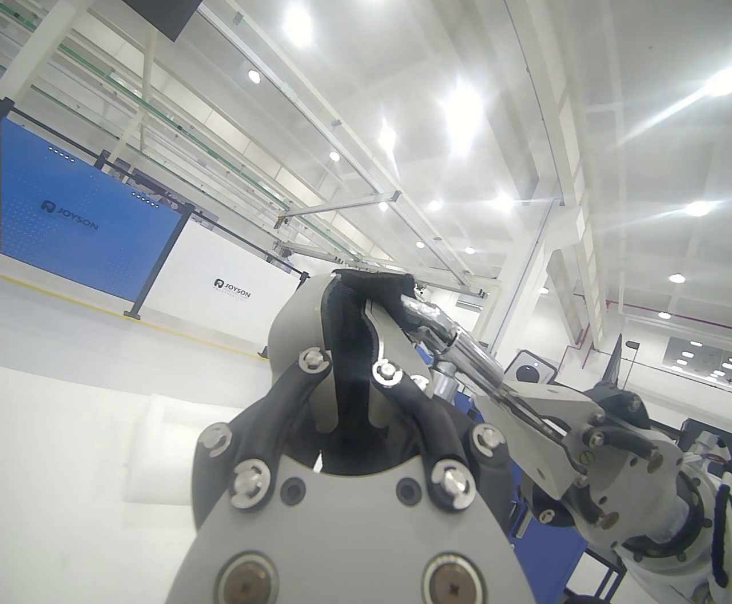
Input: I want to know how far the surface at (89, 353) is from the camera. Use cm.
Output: about 165.1cm
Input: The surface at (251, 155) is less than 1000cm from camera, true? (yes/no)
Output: yes
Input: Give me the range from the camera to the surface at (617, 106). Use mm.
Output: about 2928mm
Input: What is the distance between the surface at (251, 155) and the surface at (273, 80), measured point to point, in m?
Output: about 3.057m
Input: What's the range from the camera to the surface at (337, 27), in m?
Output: about 3.220m
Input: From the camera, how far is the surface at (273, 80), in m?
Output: about 3.640m
